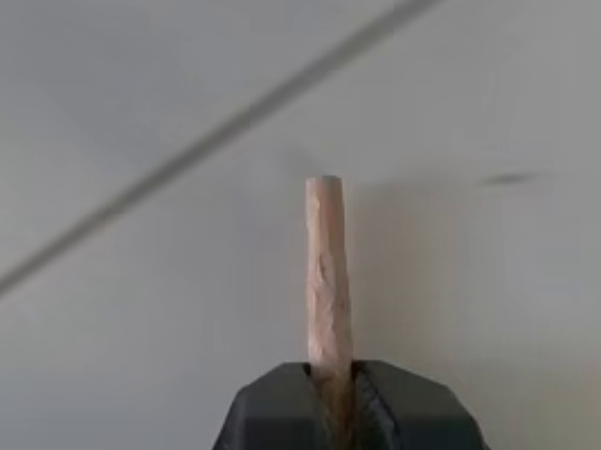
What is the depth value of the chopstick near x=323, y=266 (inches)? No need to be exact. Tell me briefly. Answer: Roughly 4 in from the viewpoint.
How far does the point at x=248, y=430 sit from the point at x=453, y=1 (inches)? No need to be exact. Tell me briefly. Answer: 3 in or so.
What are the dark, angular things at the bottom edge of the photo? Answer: The gripper's fingers
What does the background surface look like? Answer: It is a plain, pale grey surface with a darker line running diagonally across it.
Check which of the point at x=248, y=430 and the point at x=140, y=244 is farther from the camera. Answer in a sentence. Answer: I'd go with the point at x=140, y=244.
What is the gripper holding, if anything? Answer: It is holding a thin, light brown stick that looks wooden.
